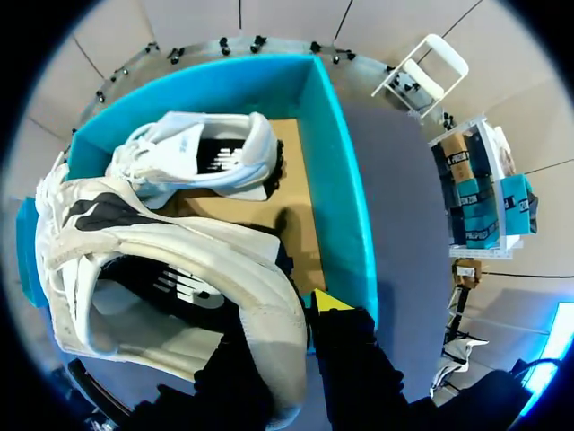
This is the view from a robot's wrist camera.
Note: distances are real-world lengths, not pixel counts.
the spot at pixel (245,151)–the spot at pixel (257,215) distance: 123 millimeters
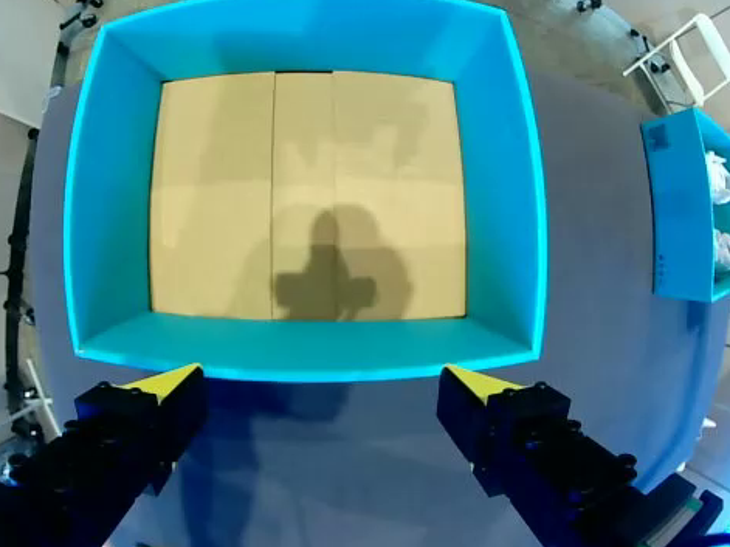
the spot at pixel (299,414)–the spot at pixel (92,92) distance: 395 millimeters
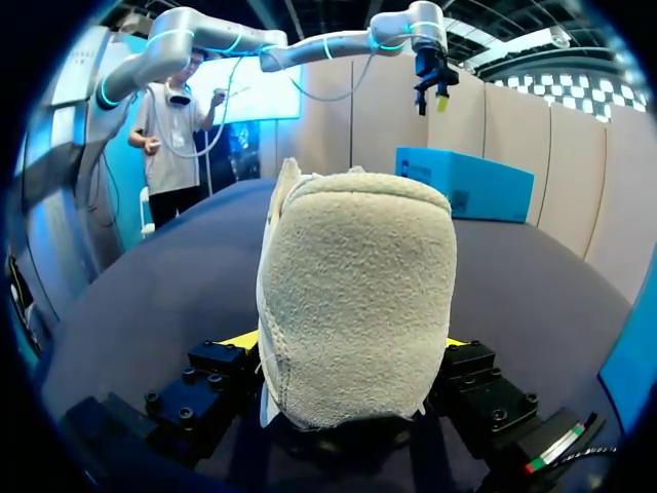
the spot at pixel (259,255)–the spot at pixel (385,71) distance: 2007 millimeters
